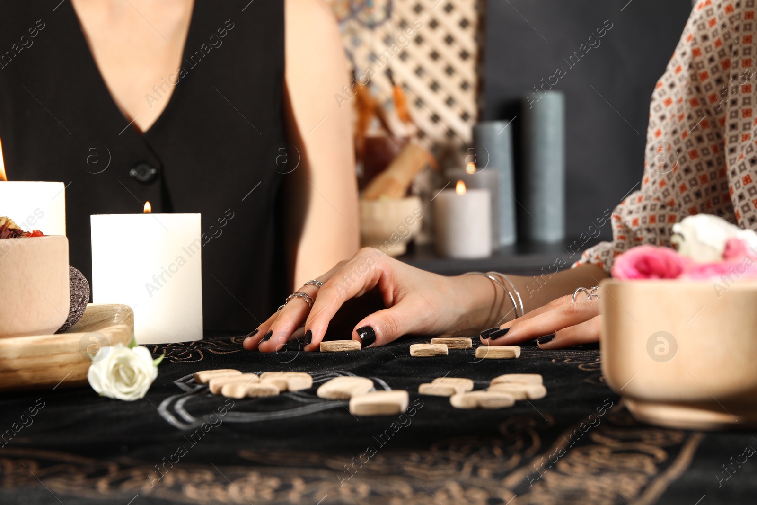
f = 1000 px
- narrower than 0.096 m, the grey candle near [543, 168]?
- yes
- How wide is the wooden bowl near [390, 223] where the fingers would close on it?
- Around 0.08 m across.
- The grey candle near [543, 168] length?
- close to 0.21 m
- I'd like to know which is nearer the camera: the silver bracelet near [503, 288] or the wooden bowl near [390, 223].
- Should be the silver bracelet.
